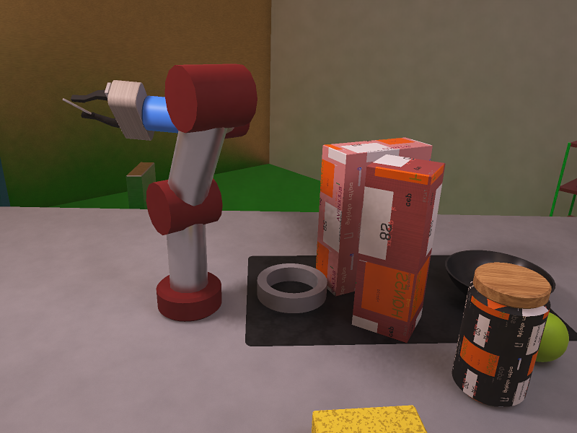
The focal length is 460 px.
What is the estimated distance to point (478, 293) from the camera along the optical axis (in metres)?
0.463

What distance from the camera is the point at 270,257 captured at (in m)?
0.788

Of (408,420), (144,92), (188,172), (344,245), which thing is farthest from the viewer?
(144,92)

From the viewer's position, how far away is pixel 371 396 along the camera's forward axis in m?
0.492

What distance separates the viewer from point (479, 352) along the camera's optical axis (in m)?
0.466

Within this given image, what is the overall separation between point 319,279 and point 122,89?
0.460m

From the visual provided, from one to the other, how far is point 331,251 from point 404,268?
0.144 metres

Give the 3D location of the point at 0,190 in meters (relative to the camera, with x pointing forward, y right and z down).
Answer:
(2.417, -1.520, -0.139)

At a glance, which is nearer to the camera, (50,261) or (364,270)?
(364,270)

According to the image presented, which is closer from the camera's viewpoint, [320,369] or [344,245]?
[320,369]

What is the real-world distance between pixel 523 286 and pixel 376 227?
16.9 centimetres

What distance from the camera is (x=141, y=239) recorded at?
0.846 m

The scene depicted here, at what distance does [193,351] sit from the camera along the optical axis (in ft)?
1.816

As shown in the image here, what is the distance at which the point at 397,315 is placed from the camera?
22.51 inches

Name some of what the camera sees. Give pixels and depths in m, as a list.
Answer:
- box (396, 244): 0.542 m
- jar (500, 333): 0.447 m

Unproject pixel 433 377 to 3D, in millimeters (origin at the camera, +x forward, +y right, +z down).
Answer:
(523, 165, 183)

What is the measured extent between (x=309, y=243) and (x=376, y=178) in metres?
0.339

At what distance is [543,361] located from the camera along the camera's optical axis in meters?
0.535
